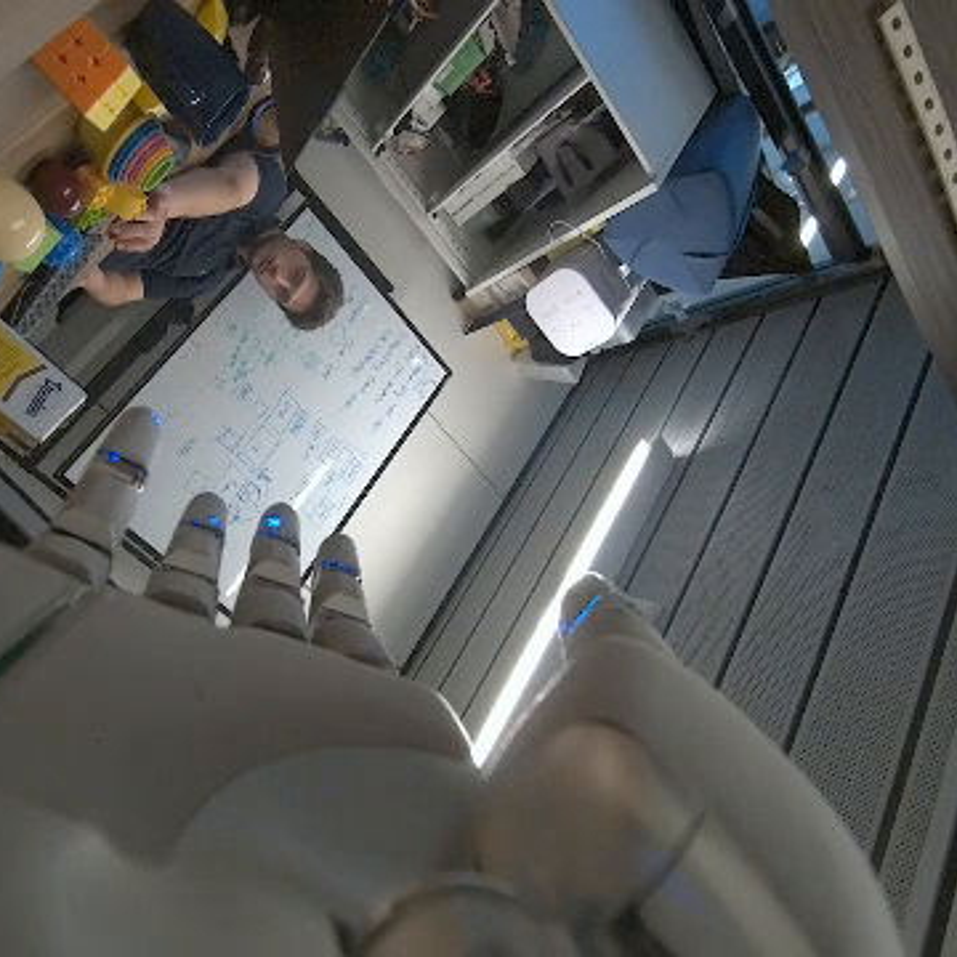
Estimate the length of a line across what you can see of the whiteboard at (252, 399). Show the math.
Physical size ≈ 73.4 cm
Endpoints: (187, 340), (361, 497)
Apparent size = √((361 − 187)² + (497 − 340)²) = 234 px
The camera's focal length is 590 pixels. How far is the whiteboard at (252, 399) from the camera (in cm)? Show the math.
Depth = focal length × physical size ÷ apparent size = 590 × 73.4 ÷ 234 = 185.1 cm
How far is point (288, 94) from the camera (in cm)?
78.4
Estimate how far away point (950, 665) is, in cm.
115.8
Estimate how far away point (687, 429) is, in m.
2.08
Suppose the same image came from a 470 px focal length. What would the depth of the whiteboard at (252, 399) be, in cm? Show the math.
Depth = focal length × physical size ÷ apparent size = 470 × 73.4 ÷ 234 = 147.4 cm
